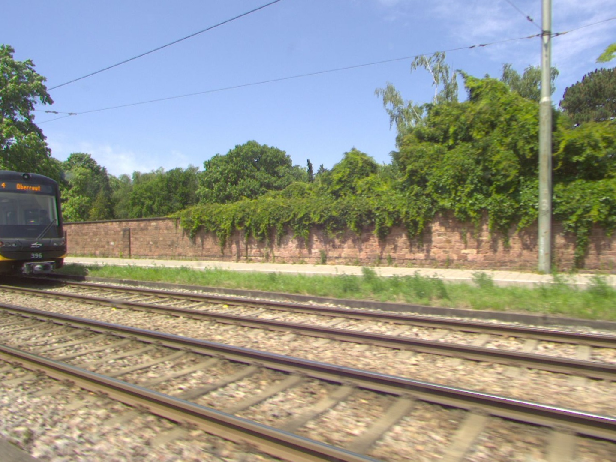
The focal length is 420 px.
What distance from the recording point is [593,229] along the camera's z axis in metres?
11.7

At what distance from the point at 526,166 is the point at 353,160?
628 centimetres

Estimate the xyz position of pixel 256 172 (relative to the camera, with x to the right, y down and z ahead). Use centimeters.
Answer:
(-855, -934, 7096)

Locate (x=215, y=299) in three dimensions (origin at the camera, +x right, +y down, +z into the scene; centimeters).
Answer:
(-215, 153, 993)

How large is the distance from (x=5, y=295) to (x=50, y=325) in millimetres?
5302

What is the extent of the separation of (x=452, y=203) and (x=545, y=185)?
2.81 m

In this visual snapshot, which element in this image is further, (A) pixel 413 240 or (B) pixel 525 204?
(A) pixel 413 240

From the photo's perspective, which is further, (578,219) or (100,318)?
(578,219)

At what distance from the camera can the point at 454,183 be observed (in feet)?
44.5

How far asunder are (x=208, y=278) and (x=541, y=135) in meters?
10.3

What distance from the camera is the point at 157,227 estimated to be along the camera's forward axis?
880 inches

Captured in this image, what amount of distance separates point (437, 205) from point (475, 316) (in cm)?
721

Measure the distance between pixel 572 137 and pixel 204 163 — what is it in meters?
69.5

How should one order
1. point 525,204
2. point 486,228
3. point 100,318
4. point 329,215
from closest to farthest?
point 100,318
point 525,204
point 486,228
point 329,215

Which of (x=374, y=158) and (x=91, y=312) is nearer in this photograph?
(x=91, y=312)

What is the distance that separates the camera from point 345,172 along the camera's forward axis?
1648 centimetres

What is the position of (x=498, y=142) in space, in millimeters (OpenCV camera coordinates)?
(5944, -2651, 12895)

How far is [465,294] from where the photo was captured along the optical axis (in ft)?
28.4

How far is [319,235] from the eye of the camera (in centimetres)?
1669

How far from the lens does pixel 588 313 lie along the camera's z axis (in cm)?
652

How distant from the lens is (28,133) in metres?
38.2

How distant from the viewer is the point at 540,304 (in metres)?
7.18

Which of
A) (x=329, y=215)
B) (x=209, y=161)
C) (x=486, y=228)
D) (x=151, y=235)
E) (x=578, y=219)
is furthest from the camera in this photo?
(x=209, y=161)
